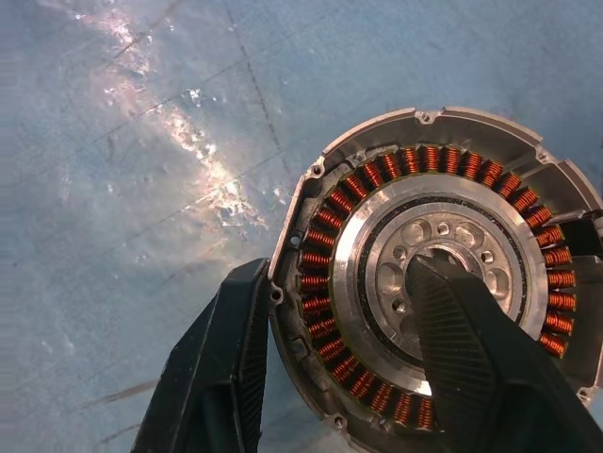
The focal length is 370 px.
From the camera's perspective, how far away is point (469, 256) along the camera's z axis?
10.0 centimetres

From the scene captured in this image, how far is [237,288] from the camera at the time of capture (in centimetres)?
7.9

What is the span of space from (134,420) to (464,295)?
0.104 metres

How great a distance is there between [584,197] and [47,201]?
0.532ft

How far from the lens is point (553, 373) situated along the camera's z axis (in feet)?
0.198

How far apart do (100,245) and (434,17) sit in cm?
14.7

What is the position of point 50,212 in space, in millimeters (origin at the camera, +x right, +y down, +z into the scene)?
(-82, -5, 122)

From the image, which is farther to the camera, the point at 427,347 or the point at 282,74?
the point at 282,74

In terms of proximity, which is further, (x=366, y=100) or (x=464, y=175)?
(x=366, y=100)

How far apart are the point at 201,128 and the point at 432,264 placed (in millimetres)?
89

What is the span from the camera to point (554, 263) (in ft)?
0.331

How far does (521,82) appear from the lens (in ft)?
0.455

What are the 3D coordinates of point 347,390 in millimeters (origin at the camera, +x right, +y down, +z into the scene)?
(13, 42, 97)

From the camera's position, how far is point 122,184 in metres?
0.125

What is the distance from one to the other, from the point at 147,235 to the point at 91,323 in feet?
0.106

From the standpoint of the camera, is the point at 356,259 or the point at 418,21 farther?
the point at 418,21

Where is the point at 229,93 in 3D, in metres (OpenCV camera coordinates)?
(-0.024, -0.048, 0.132)

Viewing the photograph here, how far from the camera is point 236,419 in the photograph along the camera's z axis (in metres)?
0.061

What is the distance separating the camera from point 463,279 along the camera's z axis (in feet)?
0.254

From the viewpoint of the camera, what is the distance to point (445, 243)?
0.328ft

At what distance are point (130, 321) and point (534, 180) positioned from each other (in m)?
0.128
